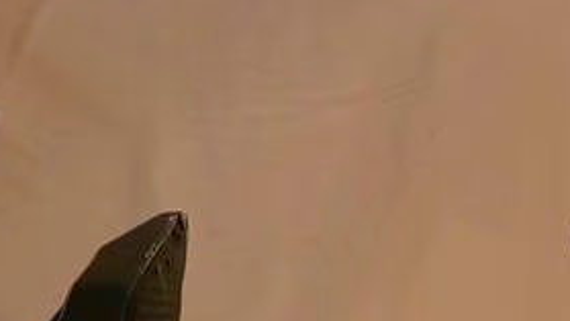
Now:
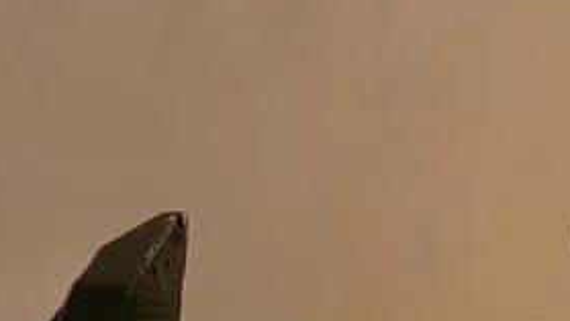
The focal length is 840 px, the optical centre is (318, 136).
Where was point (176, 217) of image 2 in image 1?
on the gripper
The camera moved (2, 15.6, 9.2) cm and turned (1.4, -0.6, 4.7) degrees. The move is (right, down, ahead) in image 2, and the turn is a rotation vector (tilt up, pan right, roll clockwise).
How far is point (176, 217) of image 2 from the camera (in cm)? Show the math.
Same point in image 1: it moves with the camera, so can't triangulate
Depth by eye ≈ 10.9 cm
